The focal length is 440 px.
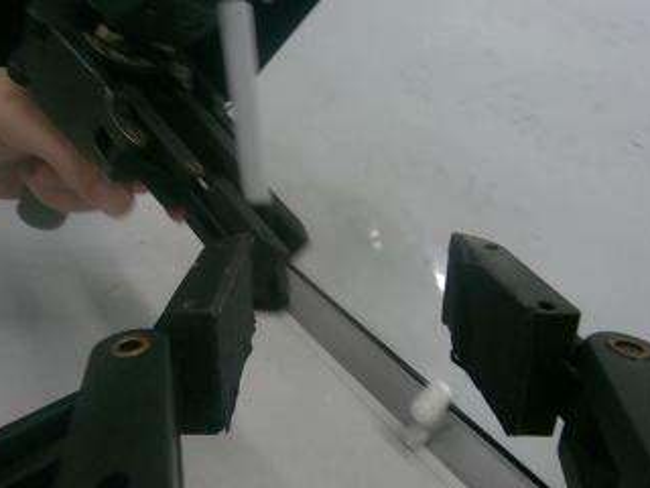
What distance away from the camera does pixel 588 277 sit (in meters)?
0.215

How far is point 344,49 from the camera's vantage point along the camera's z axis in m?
0.354

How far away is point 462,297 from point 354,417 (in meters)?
0.169

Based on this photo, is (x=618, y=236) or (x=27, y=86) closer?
(x=27, y=86)

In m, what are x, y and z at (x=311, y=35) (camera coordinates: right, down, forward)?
(-0.012, -0.180, 0.379)

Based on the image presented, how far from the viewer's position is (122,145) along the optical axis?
0.154 meters

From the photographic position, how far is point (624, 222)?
21.7cm

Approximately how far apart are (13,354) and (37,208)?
0.099 m

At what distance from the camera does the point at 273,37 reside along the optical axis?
403 mm

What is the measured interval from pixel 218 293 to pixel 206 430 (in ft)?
0.078

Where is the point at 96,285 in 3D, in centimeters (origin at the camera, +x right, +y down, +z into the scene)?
(-16.0, 2.9, 30.2)

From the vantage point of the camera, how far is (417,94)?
0.304m

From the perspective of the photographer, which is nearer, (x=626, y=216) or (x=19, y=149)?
(x=19, y=149)

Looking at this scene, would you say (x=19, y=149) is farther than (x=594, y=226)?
No

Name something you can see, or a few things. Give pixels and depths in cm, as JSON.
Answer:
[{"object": "clip", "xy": [429, 407], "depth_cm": 21.3}]

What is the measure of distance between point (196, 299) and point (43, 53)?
0.134m

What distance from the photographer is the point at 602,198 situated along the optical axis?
226 mm

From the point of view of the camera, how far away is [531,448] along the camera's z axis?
7.76 inches
